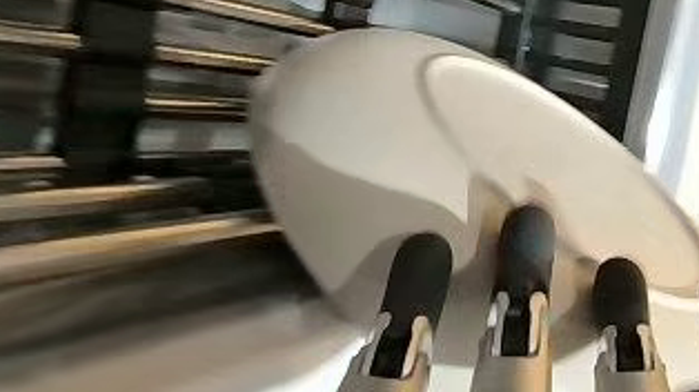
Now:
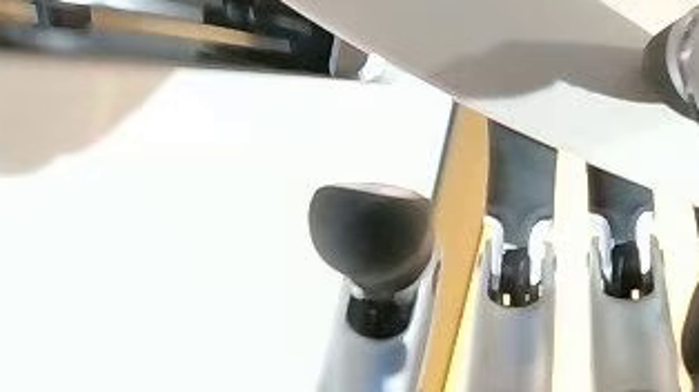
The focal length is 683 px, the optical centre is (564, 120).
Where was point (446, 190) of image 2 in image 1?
hidden
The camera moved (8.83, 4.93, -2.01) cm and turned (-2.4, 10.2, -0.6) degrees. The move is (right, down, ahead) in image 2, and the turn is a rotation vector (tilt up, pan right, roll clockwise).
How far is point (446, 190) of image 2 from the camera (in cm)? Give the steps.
In image 1: hidden, so can't triangulate
Depth by eye ≈ 49.1 cm
